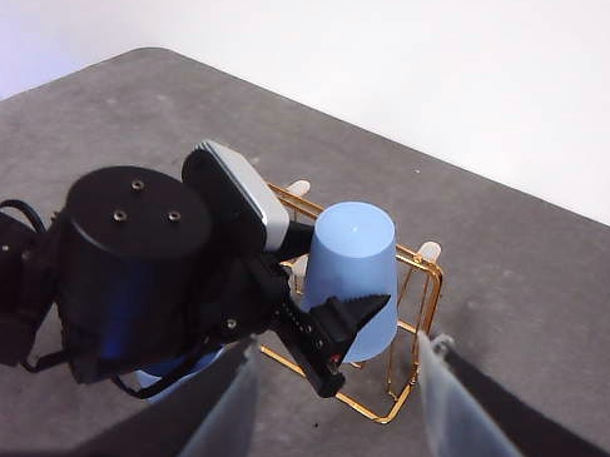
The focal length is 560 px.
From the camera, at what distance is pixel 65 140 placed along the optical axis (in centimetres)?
89.7

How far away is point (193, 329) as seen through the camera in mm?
318

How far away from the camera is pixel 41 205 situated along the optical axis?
30.72 inches

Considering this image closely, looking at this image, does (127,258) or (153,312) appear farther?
(153,312)

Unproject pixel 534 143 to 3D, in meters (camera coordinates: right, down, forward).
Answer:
(0.341, -0.127, 0.821)

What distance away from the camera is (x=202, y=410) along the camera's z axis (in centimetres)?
9.2

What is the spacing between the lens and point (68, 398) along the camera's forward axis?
57.1 centimetres

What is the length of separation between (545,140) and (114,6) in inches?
33.86

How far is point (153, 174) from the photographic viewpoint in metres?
0.297

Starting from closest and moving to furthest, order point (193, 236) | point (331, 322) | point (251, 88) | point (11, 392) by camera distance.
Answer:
point (193, 236), point (331, 322), point (11, 392), point (251, 88)

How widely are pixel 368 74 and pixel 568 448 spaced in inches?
35.11

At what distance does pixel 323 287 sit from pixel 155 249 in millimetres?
119

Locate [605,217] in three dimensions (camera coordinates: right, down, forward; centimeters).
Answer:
(44.8, -1.7, 81.5)

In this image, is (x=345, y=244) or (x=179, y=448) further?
(x=345, y=244)

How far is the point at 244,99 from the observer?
3.364 ft

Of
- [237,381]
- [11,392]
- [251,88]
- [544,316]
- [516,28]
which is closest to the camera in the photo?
[237,381]

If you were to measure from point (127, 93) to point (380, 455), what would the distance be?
2.486 feet

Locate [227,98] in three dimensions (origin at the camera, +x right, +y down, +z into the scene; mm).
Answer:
(-137, -232, 1025)

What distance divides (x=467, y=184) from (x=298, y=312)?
2.010 ft

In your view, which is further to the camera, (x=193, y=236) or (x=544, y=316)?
(x=544, y=316)

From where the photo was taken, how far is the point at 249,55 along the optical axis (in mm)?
1043

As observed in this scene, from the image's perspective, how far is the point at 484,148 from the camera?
0.873 meters

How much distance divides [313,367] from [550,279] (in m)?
0.501
